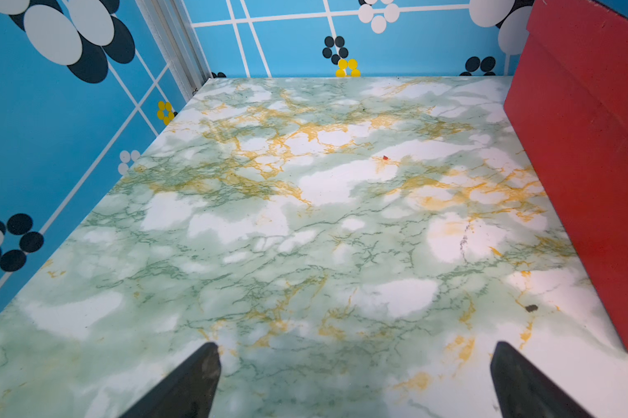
**How far left or right of the fingertips is the red shoebox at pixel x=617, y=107?
A) 0.16 m to the right
B) 0.16 m to the left**
A) 0.16 m to the right

**Is the red shoebox higher or lower than the gripper's aim point in the wrist camera, and by what distance?
A) 0.06 m down
B) 0.06 m up**
B) 0.06 m up

